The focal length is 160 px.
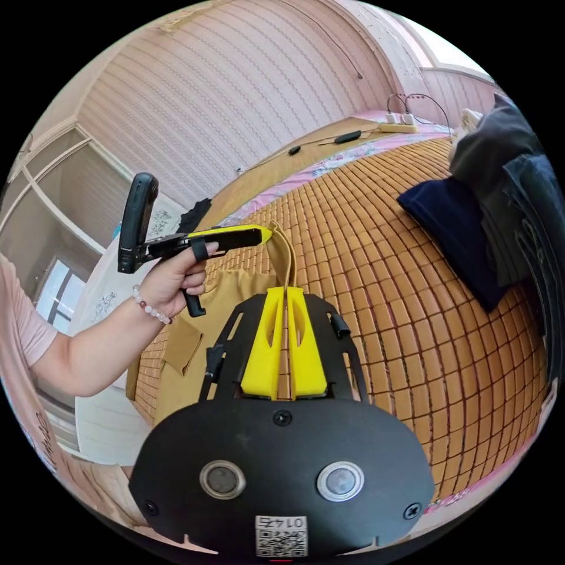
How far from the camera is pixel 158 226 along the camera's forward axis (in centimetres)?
128.4

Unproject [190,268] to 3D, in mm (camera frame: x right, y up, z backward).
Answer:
(-120, 24, -191)

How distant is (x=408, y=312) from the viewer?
18.5cm

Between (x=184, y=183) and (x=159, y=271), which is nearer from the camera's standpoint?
(x=159, y=271)

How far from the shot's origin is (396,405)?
13.8cm

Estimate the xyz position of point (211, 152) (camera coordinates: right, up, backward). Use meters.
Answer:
(-0.682, 1.262, -1.159)

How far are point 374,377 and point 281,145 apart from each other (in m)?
1.688

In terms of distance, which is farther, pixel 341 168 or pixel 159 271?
pixel 341 168

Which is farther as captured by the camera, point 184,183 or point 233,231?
point 184,183

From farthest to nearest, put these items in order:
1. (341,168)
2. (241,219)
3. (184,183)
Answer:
(184,183) → (241,219) → (341,168)

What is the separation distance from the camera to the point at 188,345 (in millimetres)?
428

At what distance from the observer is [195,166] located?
4.080ft

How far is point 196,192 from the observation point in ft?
4.803

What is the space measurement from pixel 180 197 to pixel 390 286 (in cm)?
207.2

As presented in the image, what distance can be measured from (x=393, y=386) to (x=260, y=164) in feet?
5.070

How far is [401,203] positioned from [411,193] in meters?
0.028

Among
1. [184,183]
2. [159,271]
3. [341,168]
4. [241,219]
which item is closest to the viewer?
[159,271]

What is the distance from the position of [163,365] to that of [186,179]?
1756 millimetres

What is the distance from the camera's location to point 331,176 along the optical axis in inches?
18.19

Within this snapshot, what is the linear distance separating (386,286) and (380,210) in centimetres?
18.1

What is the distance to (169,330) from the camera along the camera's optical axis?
21.83 inches

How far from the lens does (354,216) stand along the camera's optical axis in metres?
0.323

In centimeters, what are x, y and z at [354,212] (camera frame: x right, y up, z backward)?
(15.8, 16.9, -33.1)
